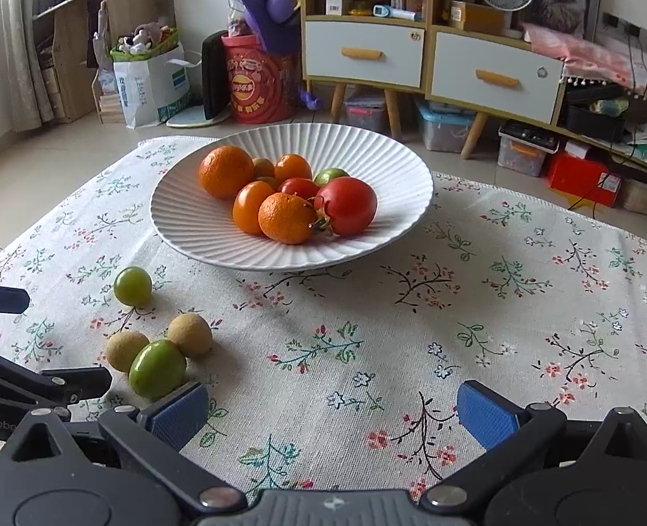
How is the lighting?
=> Bright and even, like daylight.
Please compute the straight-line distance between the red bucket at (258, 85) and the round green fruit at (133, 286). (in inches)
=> 46.6 inches
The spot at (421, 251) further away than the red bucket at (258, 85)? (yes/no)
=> No
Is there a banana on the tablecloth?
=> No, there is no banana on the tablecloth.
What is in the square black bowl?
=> The bowl is round and white; it holds fruit.
